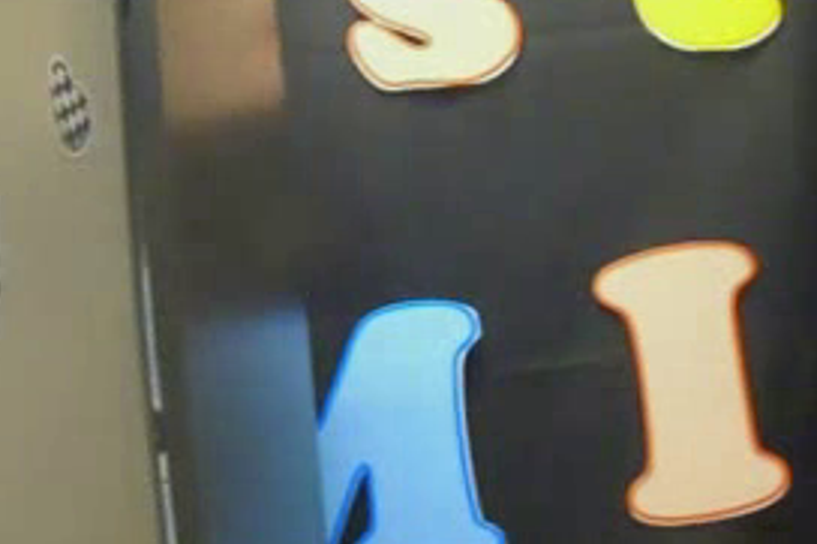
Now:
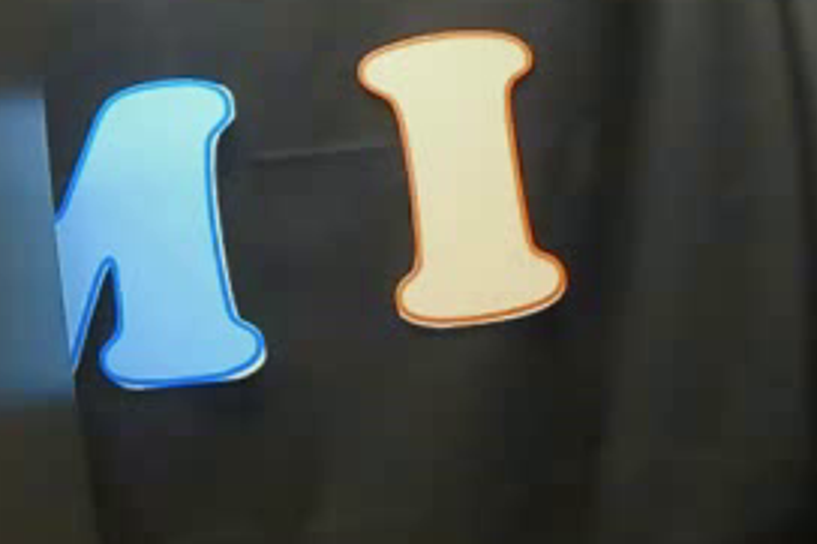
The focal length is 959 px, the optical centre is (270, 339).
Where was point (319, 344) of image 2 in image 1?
[557, 541]
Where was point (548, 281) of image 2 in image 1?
[772, 479]
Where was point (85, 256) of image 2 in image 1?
[343, 462]
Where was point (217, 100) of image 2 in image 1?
[465, 319]
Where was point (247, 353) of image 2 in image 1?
out of view
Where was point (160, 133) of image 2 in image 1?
[412, 350]
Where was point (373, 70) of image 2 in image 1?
[607, 284]
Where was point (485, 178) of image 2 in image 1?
[712, 384]
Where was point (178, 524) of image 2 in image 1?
out of view
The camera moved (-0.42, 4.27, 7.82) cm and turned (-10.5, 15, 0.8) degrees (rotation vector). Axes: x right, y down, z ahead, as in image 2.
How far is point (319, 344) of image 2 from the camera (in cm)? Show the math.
In image 1: (557, 541)
Lens distortion: too large to triangulate
Estimated depth ≈ 87.0 cm
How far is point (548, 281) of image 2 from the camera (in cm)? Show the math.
In image 1: (772, 479)
Lens distortion: too large to triangulate
Estimated depth ≈ 87.6 cm
